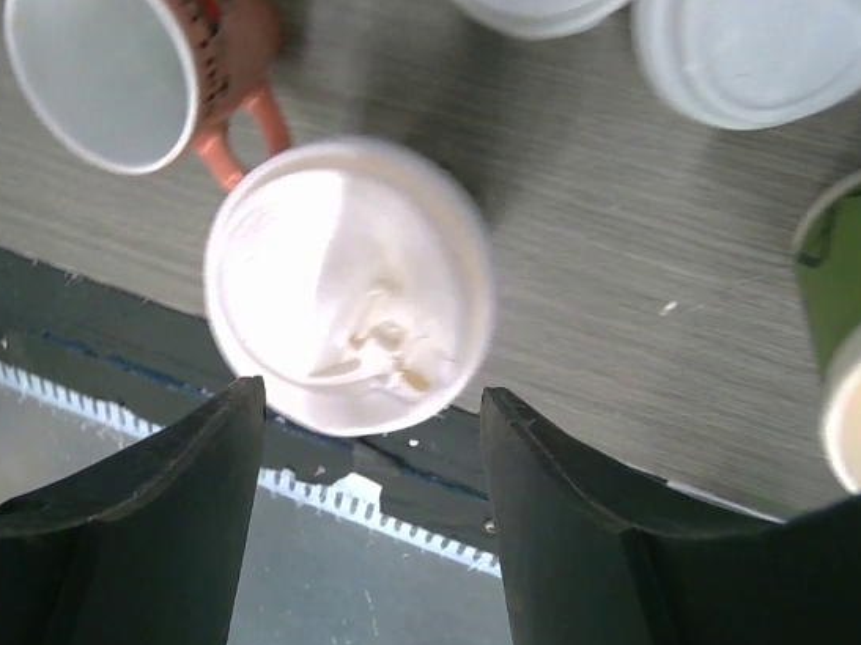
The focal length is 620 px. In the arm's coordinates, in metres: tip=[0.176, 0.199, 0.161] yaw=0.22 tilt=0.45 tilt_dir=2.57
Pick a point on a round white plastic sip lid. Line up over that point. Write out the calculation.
Round white plastic sip lid: pixel (350, 290)
Where the gripper would land: (406, 335)
Gap right in the picture ~ -0.017 m
Gap up in the picture ~ 0.011 m
Picture right, in the arm's axes = (cos(yaw), sin(yaw)) = (cos(0.22), sin(0.22)) = (0.976, 0.218)
Picture up, in the arm's axes = (-sin(yaw), cos(yaw)) = (-0.218, 0.976)
Move = gap right * picture right + gap up * picture up = -0.017 * (0.976, 0.218) + 0.011 * (-0.218, 0.976) = (-0.019, 0.007) m
Goal = tip + move = (0.176, 0.199) + (-0.019, 0.007) = (0.157, 0.206) m
Length of the move = sqrt((-0.019)**2 + 0.007**2) = 0.02025 m
Lined up already (within 0.02 m)? 0.02025 >= 0.02, so no
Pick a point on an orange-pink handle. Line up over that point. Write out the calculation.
Orange-pink handle: pixel (213, 145)
Where the gripper would land: (406, 335)
Gap right in the picture ~ -0.086 m
Gap up in the picture ~ 0.034 m
Picture right, in the arm's axes = (cos(yaw), sin(yaw)) = (cos(0.22), sin(0.22)) = (0.976, 0.218)
Picture up, in the arm's axes = (-sin(yaw), cos(yaw)) = (-0.218, 0.976)
Move = gap right * picture right + gap up * picture up = -0.086 * (0.976, 0.218) + 0.034 * (-0.218, 0.976) = (-0.091, 0.014) m
Goal = tip + move = (0.176, 0.199) + (-0.091, 0.014) = (0.085, 0.213) m
Length of the move = sqrt((-0.091)**2 + 0.014**2) = 0.092 m
Lined up already (within 0.02 m)? 0.092 >= 0.02, so no
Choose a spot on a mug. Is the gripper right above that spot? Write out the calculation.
Mug: pixel (839, 238)
Where the gripper would land: (406, 335)
Gap right in the picture ~ 0.121 m
Gap up in the picture ~ 0.016 m
Picture right, in the arm's axes = (cos(yaw), sin(yaw)) = (cos(0.22), sin(0.22)) = (0.976, 0.218)
Picture up, in the arm's axes = (-sin(yaw), cos(yaw)) = (-0.218, 0.976)
Move = gap right * picture right + gap up * picture up = 0.121 * (0.976, 0.218) + 0.016 * (-0.218, 0.976) = (0.115, 0.042) m
Goal = tip + move = (0.176, 0.199) + (0.115, 0.042) = (0.291, 0.241) m
Length of the move = sqrt(0.115**2 + 0.042**2) = 0.122 m
Lined up (within 0.02 m)? 0.122 >= 0.02, so no
